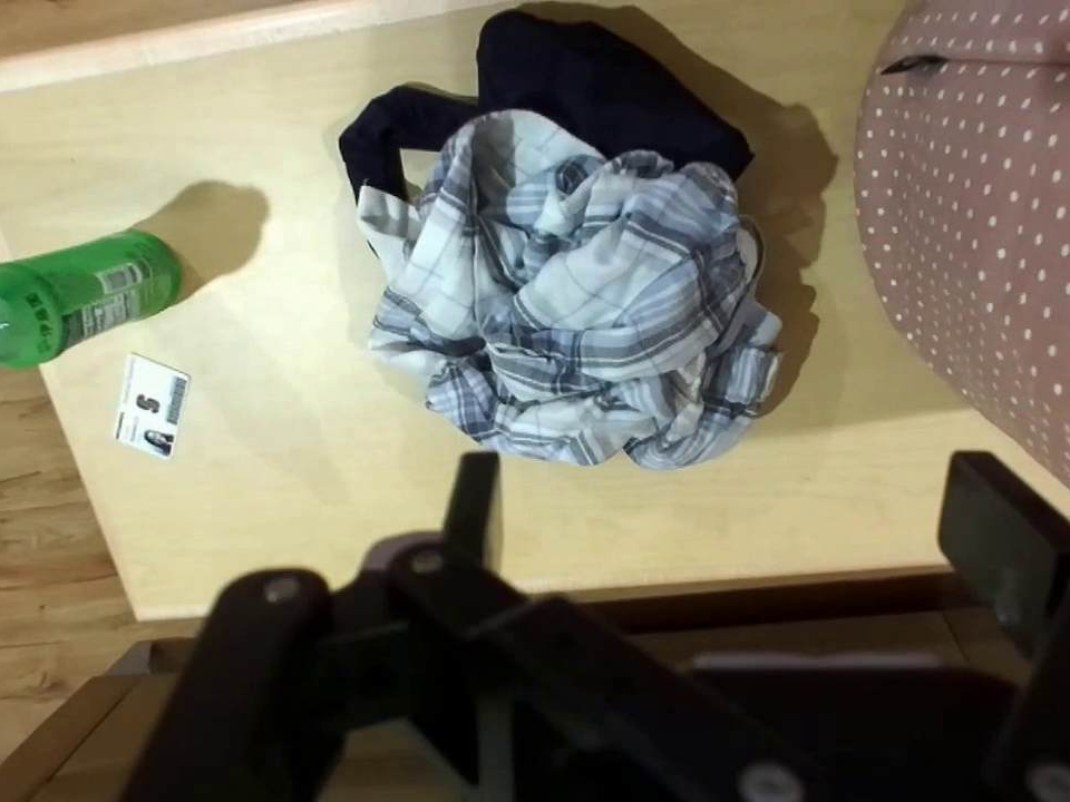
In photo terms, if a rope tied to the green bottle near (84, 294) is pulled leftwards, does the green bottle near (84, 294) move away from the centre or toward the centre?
away from the centre
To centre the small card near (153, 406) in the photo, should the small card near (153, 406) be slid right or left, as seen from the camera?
right
